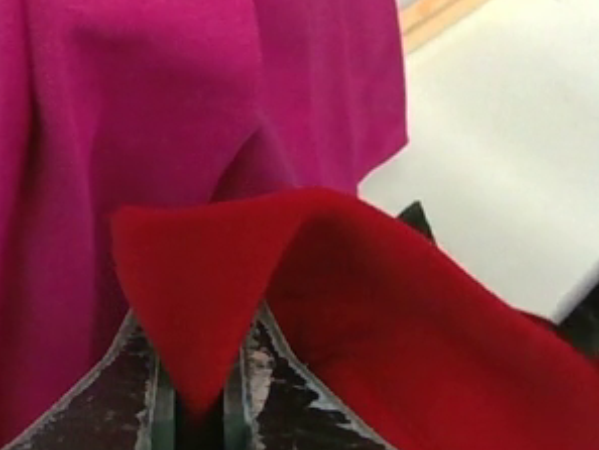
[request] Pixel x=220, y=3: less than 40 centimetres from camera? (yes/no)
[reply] yes
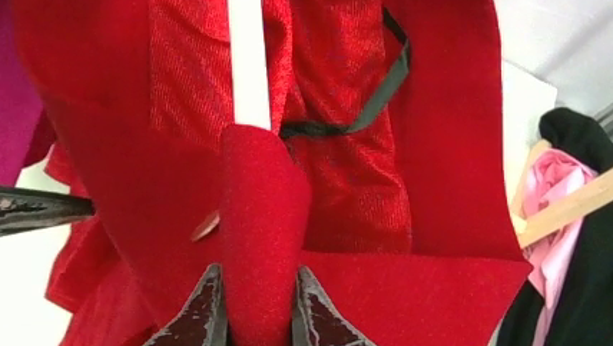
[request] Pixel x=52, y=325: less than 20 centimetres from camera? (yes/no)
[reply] no
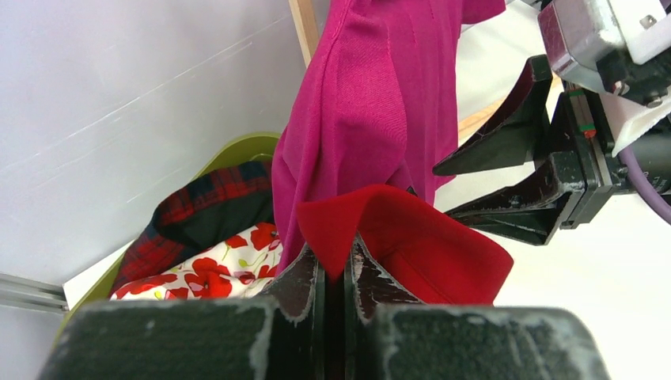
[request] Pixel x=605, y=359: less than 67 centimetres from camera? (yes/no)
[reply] yes
